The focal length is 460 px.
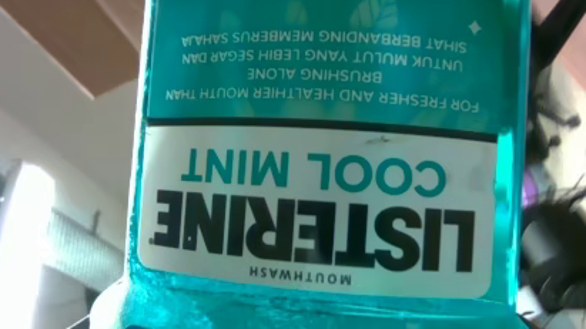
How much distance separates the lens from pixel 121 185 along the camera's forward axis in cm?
294.8

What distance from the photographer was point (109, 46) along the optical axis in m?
0.859

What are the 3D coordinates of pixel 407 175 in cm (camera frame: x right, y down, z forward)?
(1.7, 0.2, 6.8)

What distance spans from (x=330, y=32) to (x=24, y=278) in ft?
6.849

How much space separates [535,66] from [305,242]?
0.162 m

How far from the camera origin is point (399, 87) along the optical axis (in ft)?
0.224

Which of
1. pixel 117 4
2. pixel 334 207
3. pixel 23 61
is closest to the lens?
pixel 334 207

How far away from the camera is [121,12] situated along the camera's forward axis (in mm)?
816

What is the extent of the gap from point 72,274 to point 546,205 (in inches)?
95.28

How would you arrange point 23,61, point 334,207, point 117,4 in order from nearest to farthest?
1. point 334,207
2. point 117,4
3. point 23,61

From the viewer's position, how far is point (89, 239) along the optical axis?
260.1 cm

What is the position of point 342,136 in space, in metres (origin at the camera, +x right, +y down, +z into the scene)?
(0.007, -0.004, 0.067)

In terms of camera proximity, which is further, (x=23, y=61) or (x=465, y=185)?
(x=23, y=61)

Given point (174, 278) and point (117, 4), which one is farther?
point (117, 4)

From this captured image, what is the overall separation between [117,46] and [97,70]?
2.68 inches

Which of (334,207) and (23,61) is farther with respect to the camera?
(23,61)

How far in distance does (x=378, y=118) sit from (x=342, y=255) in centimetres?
2.1

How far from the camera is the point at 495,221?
2.84 inches

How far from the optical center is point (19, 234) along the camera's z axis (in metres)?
1.914

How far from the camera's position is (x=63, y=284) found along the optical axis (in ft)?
7.740

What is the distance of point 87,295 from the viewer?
2.481m

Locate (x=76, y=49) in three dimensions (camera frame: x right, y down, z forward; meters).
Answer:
(-0.393, -0.211, 0.850)

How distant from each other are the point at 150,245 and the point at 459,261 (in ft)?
0.161
